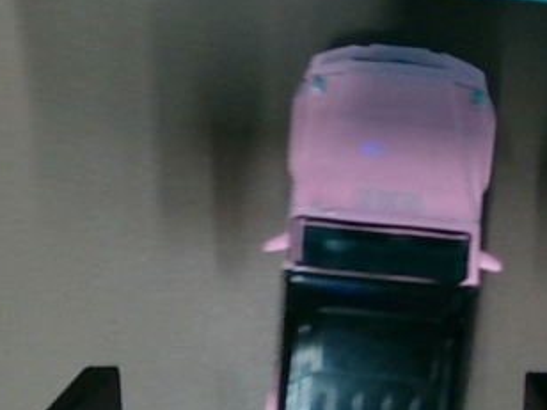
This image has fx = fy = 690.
What distance is there between the point at 214,68 and the point at 382,75? Give it in inches. Answer: 2.0
What distance separates the point at 214,68 from the camera? Give it in inches. Answer: 7.4
Is the point at 68,149 nearer to the point the photo was taken from than the point at 436,126? Answer: No.
What's the 3D distance the point at 444,84 to the point at 332,34? Give it in inches. Answer: 1.4
Can you tell how far the point at 332,34 is from the camera? Give it in inches. Answer: 7.1
Let me know the depth of the point at 382,75. Give it in inches. Answer: 6.4
Camera distance of the point at 546,220? Give it in inches. Answer: 7.2
